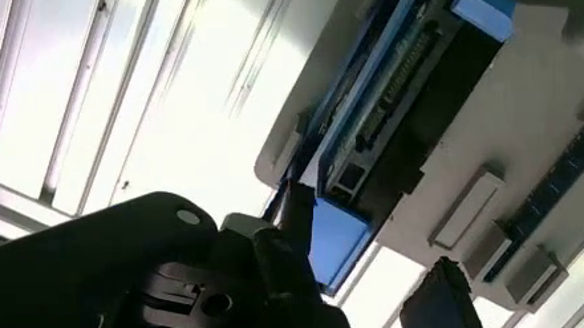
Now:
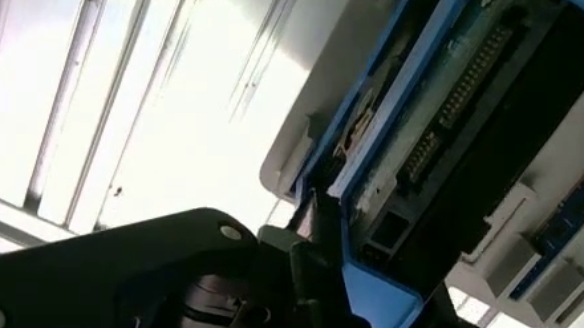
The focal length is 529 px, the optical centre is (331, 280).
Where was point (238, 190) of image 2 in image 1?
[234, 185]
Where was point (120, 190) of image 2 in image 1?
[127, 183]
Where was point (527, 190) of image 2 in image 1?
[497, 180]
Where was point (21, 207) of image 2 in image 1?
[37, 199]
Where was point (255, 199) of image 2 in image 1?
[251, 191]
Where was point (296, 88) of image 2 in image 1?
[287, 89]
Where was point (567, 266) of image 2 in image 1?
[538, 251]
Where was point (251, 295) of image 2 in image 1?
moved
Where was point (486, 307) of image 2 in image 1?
hidden
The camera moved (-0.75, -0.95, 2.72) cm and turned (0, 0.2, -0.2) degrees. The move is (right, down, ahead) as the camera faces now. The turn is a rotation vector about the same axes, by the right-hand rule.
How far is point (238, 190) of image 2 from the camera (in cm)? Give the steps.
Match in image 1: (234, 185)
Lens distortion: small
Corrected for the turn = (234, 185) rotated by (0, -0.2, 0.2) degrees = (232, 185)
Parallax in x = 232 − 238 = -6 px, too small to triangulate
Depth ≈ 29.4 cm
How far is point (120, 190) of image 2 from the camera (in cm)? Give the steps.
Match in image 1: (127, 183)
Lens distortion: small
Corrected for the turn = (127, 183) rotated by (0, -0.2, 0.2) degrees = (125, 182)
Parallax in y = 182 − 190 = -8 px, too small to triangulate
Depth ≈ 29.4 cm
